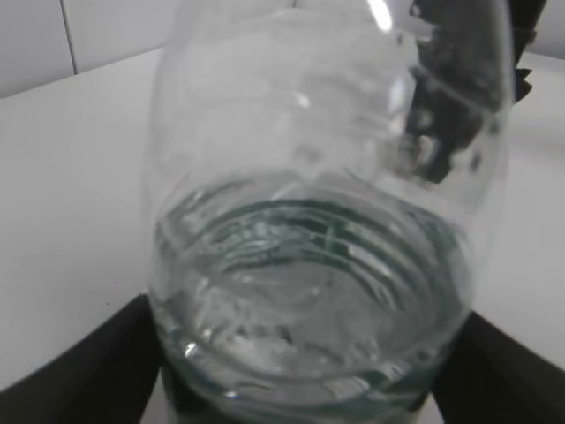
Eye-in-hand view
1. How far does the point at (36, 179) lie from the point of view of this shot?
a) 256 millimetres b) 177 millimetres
a) 256 millimetres
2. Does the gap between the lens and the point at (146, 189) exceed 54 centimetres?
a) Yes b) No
b) No
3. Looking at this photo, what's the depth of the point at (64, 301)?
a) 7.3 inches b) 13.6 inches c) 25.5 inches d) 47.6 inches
a) 7.3 inches
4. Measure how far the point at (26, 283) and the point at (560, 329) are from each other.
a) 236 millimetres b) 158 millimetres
a) 236 millimetres
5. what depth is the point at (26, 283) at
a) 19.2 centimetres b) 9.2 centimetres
a) 19.2 centimetres
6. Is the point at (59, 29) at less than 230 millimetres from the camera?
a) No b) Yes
a) No
